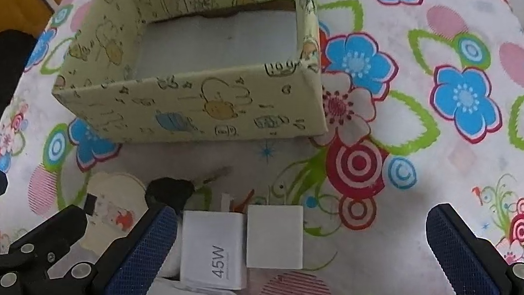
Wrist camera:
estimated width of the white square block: 4.0 cm
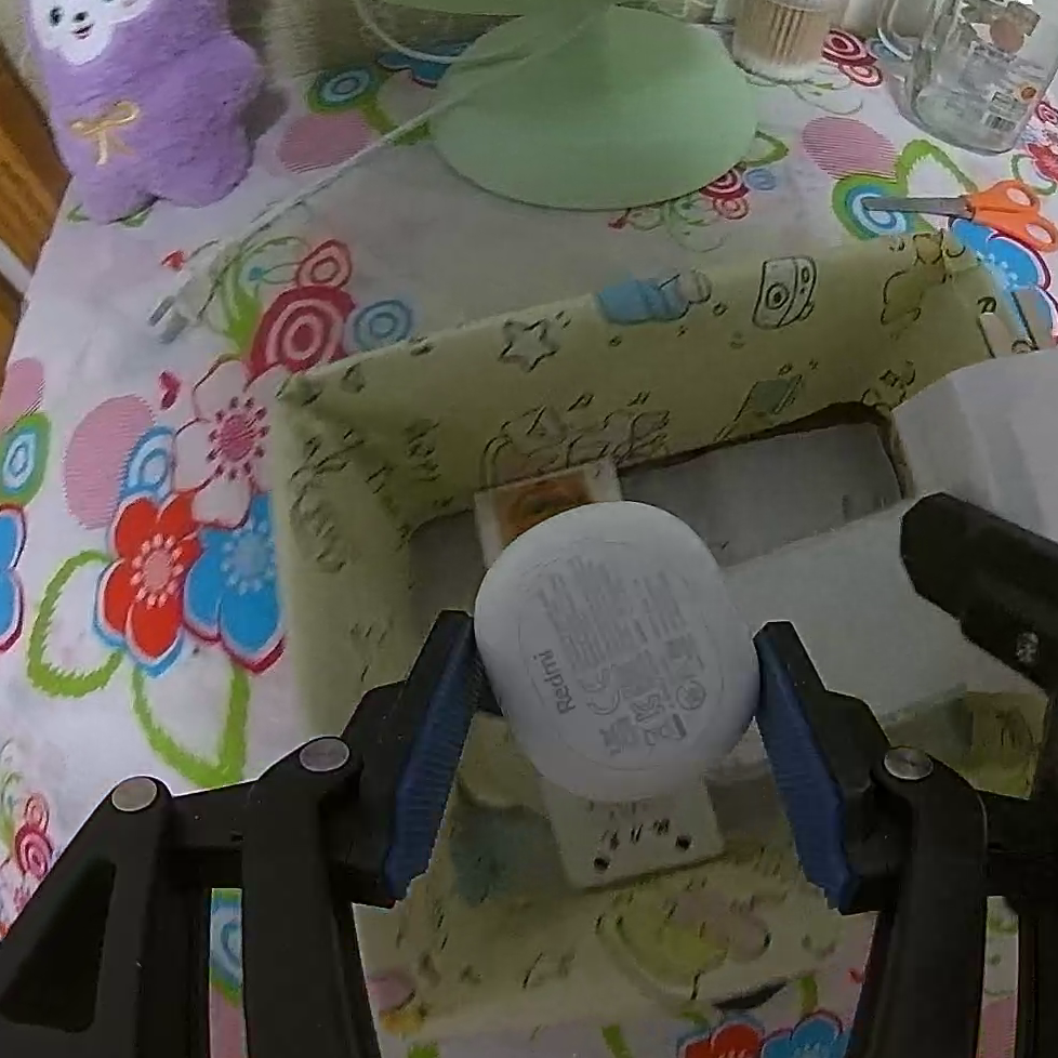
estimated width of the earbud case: 4.3 cm
